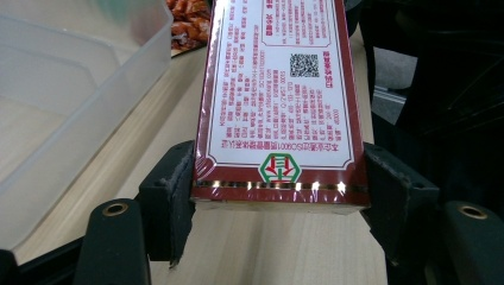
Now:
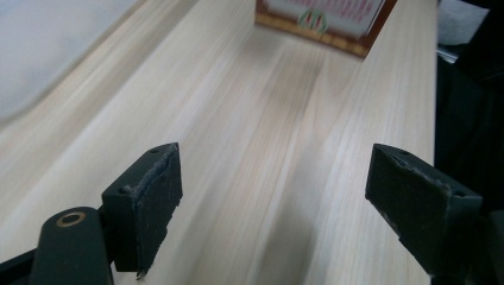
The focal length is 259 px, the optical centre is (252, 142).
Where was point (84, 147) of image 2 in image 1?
hidden
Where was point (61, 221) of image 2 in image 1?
on the gripper
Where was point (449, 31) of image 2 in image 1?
[396, 77]
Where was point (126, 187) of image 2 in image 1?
on the gripper
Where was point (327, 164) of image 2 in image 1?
[295, 249]
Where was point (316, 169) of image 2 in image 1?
[287, 255]
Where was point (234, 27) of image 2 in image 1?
hidden
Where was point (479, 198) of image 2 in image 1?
on the gripper
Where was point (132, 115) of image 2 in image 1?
hidden
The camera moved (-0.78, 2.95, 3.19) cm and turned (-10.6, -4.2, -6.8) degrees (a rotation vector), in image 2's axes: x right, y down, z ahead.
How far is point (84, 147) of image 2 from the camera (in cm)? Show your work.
Match in image 1: hidden, so can't triangulate
Depth ≈ 13.0 cm
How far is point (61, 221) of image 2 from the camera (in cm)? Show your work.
Match in image 1: it moves with the camera, so can't triangulate
Depth ≈ 5.8 cm
